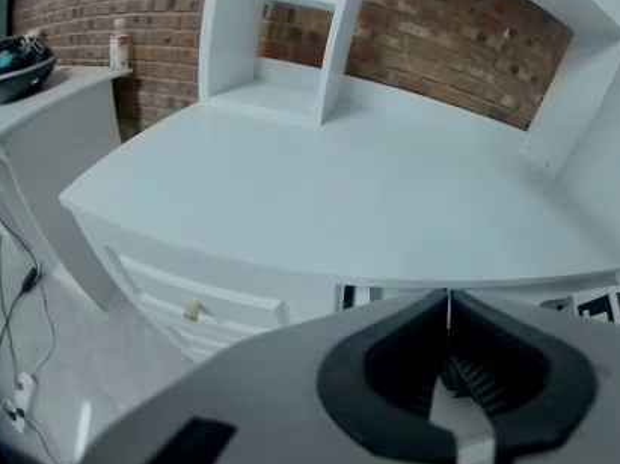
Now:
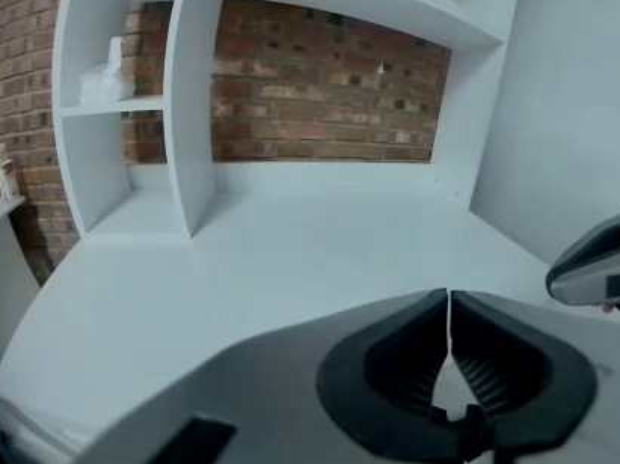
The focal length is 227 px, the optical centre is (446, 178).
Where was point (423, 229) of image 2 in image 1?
[517, 180]
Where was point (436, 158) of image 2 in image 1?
[534, 128]
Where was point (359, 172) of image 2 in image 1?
[466, 119]
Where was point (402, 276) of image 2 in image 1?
[503, 206]
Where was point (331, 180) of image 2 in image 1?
[440, 118]
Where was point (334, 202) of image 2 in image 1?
[442, 137]
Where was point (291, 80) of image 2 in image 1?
[428, 22]
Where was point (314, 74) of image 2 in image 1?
[448, 22]
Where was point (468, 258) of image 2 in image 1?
[554, 214]
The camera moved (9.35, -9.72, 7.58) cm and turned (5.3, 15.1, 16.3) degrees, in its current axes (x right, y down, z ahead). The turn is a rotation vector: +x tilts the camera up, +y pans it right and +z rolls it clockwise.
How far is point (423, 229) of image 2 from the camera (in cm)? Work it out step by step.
Match in image 1: (517, 180)
Lens distortion: small
With the camera's turn undone = (517, 180) rotated by (-5.3, -15.1, -16.3) degrees = (457, 189)
Disparity in y = 189 - 229 = -40 px
Pixels from centre = 189 - 178 = 11 px
Depth = (focal length · move down - pixels from centre · move ahead) / disparity = (227 · (-9.72) - 11 · 7.58) / (-40) = (-2206.44 - 83.38) / (-40) = -2289.82 / (-40) = 57.2 cm
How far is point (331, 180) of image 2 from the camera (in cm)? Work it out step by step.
Match in image 1: (440, 118)
Lens distortion: too large to triangulate
Estimated depth ≈ 66.0 cm
